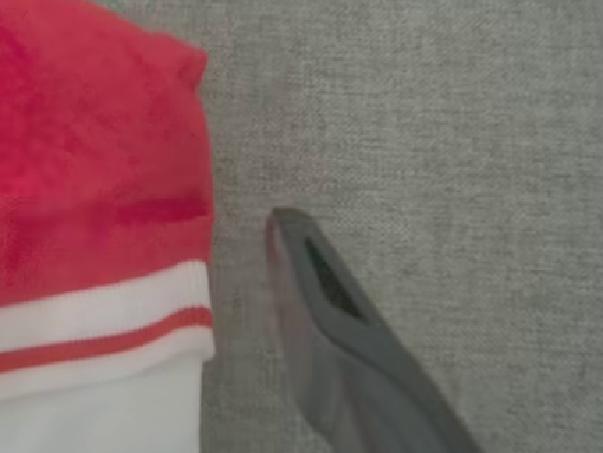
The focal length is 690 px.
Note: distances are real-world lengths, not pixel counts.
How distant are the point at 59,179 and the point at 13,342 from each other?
0.030 metres

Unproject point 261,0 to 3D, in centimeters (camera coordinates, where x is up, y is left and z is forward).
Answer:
(4.9, 0.9, 14.7)

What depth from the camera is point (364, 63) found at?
14.7 cm

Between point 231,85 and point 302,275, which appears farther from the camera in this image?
point 231,85

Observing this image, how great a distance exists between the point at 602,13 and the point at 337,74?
0.057 metres

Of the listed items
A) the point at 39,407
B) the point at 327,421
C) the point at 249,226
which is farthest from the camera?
the point at 249,226

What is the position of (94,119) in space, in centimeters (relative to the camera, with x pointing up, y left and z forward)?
(1.9, 3.6, 11.2)

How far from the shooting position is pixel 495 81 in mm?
150

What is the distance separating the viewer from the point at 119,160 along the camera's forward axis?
0.114 meters

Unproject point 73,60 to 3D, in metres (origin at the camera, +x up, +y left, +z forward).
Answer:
(0.029, 0.039, 0.110)

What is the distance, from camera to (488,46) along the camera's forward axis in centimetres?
15.1

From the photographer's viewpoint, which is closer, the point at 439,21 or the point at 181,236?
the point at 181,236

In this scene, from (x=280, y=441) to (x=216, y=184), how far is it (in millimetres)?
52

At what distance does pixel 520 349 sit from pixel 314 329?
2.59 inches

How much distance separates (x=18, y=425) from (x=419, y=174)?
0.300ft

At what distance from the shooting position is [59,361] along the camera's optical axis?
113 mm

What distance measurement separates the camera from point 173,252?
11.9 cm

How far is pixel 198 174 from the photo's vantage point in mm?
120

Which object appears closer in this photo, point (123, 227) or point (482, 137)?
point (123, 227)

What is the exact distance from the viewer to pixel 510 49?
0.152 metres

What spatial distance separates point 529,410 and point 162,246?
7.6 cm

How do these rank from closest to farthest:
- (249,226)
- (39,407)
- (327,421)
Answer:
(327,421), (39,407), (249,226)

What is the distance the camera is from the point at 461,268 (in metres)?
0.142
